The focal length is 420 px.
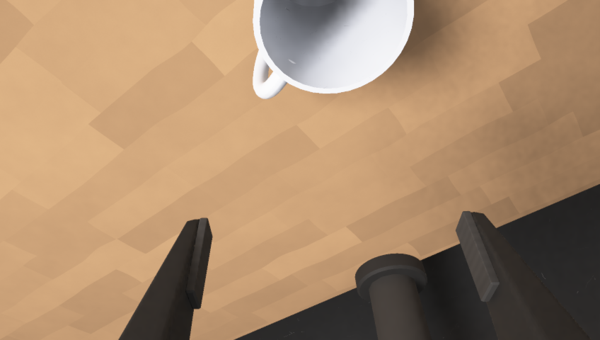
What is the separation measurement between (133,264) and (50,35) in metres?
0.289

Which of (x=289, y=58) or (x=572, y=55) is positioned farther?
(x=572, y=55)

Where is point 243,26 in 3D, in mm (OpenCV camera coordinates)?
(-42, -106, 309)

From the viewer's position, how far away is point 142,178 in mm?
408

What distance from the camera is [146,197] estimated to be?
0.426 m

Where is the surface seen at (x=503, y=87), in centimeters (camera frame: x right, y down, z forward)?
(17.5, -7.1, 35.8)

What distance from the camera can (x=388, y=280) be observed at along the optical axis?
505 mm

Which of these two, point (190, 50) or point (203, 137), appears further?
point (203, 137)

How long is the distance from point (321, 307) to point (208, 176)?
1.465 feet

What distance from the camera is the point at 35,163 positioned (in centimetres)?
38.8

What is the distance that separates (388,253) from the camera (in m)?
0.514

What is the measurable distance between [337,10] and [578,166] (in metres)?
0.315

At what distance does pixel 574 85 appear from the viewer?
0.360 metres

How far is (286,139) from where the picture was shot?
15.13 inches

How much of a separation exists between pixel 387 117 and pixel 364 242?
0.595 ft

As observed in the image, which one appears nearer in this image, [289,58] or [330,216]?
[289,58]

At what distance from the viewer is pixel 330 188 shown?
1.412 ft
